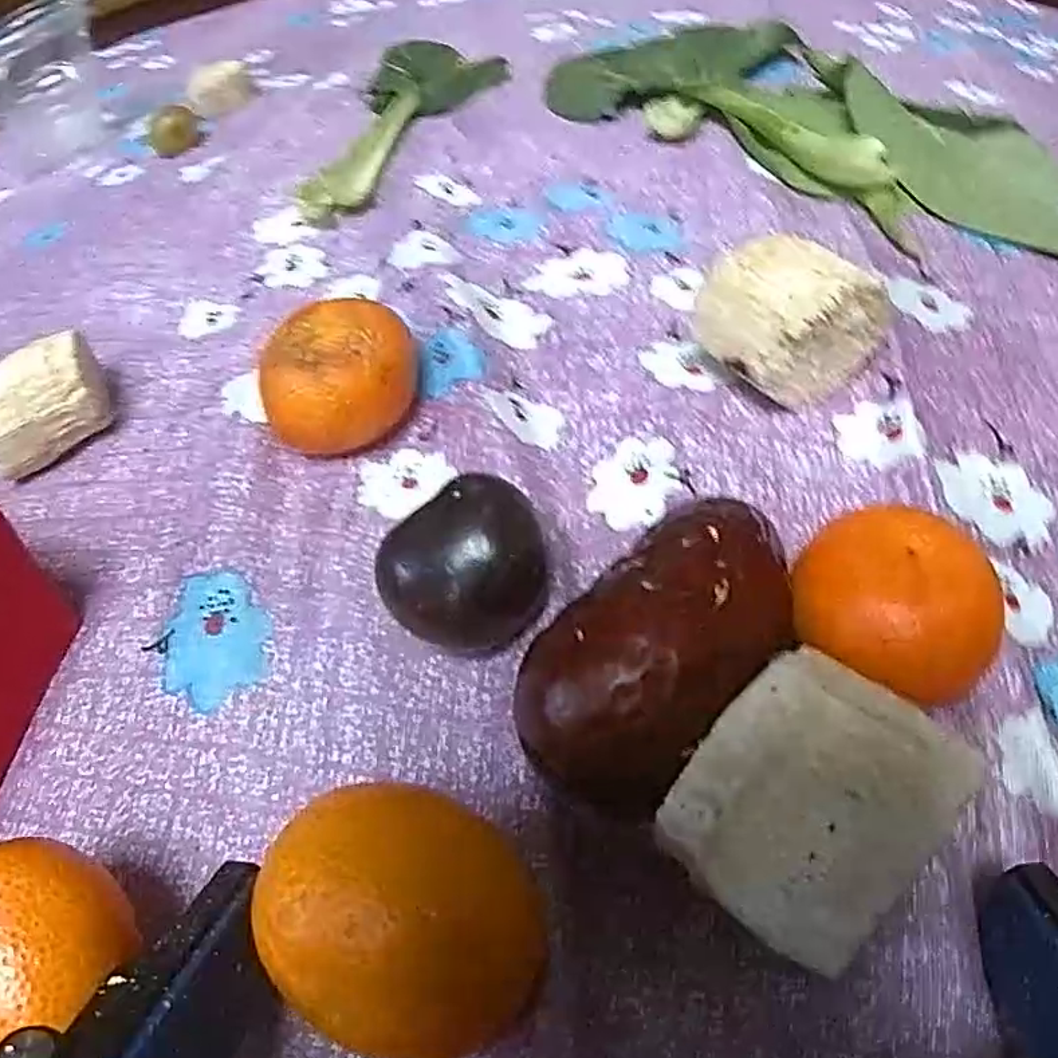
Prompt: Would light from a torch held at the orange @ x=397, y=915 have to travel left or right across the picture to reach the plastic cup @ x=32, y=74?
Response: left

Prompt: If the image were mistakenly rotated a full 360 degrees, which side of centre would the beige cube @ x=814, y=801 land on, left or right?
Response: right

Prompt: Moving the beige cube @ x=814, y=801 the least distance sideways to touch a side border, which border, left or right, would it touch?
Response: right

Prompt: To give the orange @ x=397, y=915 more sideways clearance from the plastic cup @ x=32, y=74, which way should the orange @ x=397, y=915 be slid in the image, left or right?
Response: right

